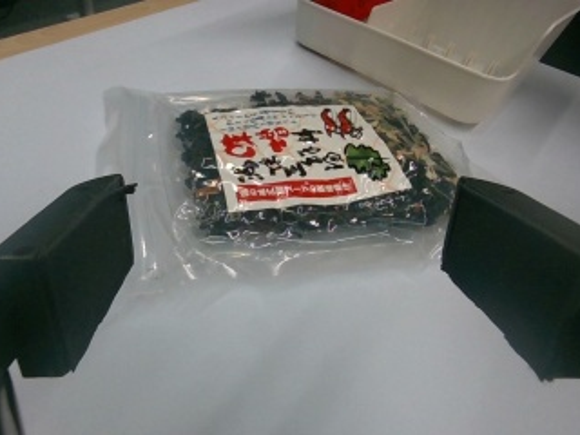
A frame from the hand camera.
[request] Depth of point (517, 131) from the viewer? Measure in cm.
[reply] 38.2 centimetres.
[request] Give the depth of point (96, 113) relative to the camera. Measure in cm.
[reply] 29.6 centimetres.
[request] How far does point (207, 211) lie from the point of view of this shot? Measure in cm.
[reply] 22.7 centimetres.
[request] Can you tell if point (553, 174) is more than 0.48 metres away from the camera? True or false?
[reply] False.
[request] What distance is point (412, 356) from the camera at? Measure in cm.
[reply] 20.9 centimetres.
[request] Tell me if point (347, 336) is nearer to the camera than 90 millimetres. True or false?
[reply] False.
